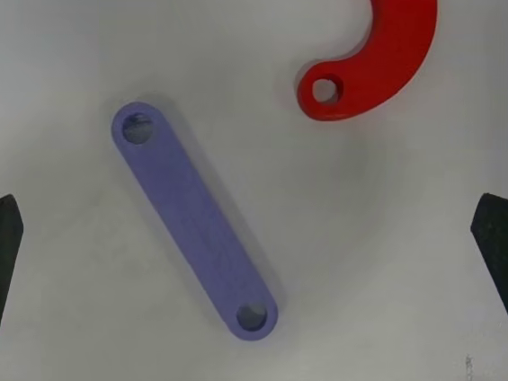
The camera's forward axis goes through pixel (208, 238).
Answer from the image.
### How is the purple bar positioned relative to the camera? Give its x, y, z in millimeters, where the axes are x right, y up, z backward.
(-4, 6, -188)

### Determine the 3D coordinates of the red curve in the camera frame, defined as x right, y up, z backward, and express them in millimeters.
(55, 71, -188)

